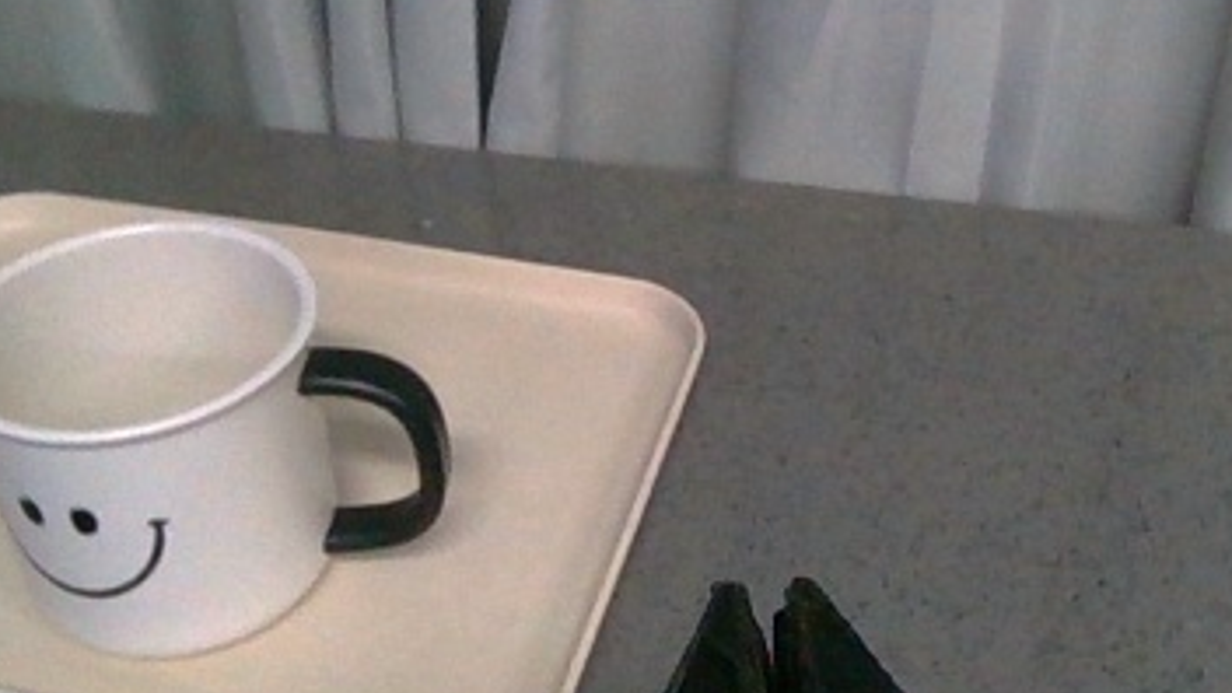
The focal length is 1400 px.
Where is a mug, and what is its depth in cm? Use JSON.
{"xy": [138, 372], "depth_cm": 41.3}
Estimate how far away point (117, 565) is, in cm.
35.3
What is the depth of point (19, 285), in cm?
38.0
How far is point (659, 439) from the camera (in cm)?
44.7
